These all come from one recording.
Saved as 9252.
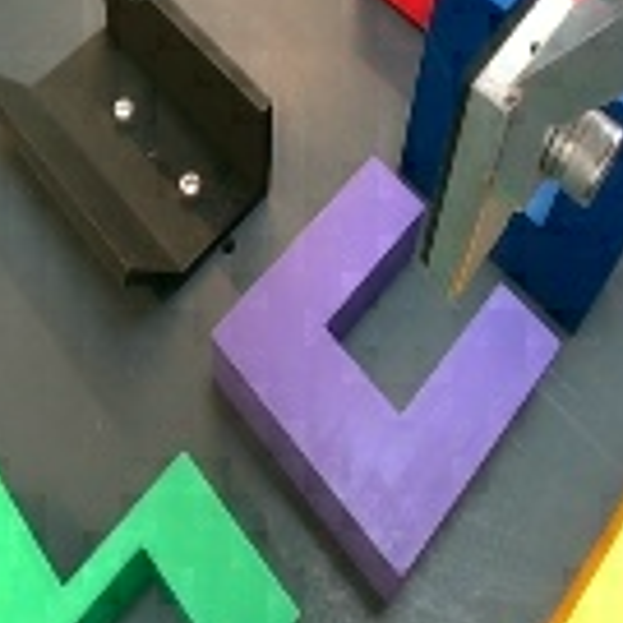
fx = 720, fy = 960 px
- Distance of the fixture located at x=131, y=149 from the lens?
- About 34.8 cm.
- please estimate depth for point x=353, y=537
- About 27.6 cm.
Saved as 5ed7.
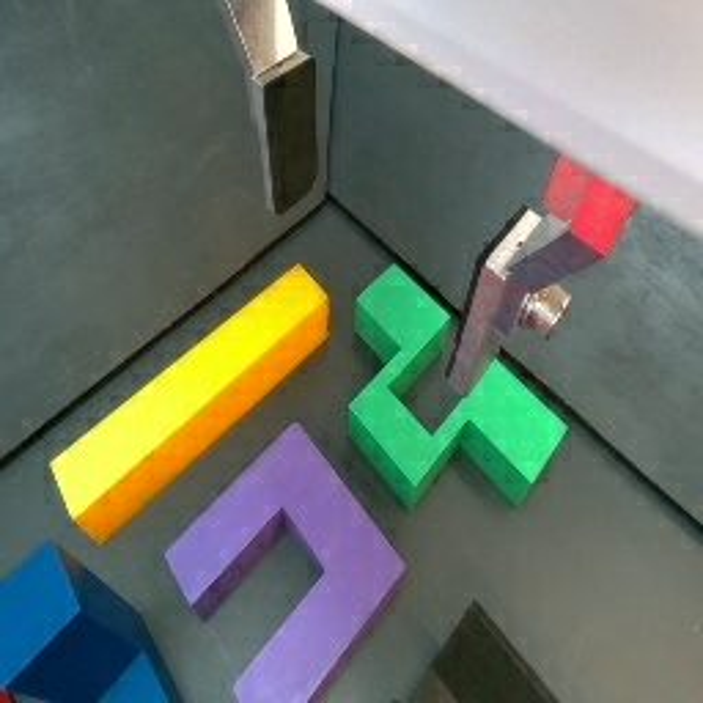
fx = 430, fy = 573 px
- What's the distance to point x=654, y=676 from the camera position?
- About 24.6 cm.
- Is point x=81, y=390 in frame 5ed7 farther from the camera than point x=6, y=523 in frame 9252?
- Yes.
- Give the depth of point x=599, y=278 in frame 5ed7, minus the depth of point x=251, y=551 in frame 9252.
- 5.3 cm.
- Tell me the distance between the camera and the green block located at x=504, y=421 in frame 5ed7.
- About 28.9 cm.
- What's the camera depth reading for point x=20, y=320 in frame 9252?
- About 31.6 cm.
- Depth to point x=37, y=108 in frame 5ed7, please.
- About 30.1 cm.
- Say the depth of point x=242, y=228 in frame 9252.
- About 34.3 cm.
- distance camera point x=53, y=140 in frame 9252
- About 32.9 cm.
